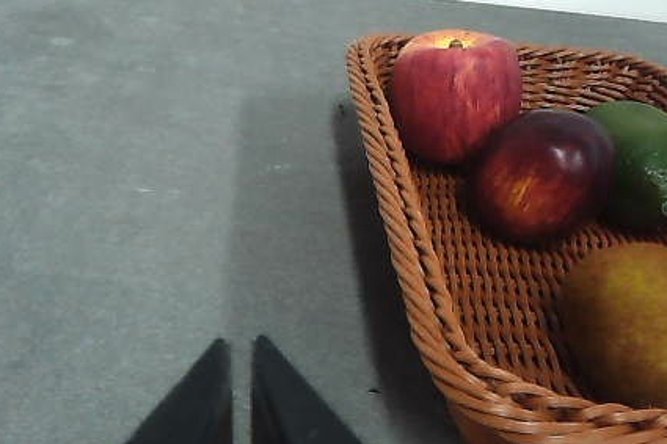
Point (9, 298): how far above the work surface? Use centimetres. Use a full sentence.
Relative to the work surface, the height of point (9, 298) is 0.0 cm.
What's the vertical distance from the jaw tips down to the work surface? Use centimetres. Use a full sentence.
The tool tip's height over the work surface is 11.9 cm.
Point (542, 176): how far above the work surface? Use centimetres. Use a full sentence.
Relative to the work surface, the height of point (542, 176) is 5.5 cm.
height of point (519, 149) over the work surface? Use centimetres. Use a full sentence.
Point (519, 149) is 6.0 cm above the work surface.
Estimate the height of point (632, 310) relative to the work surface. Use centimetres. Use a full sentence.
Relative to the work surface, the height of point (632, 310) is 4.9 cm.
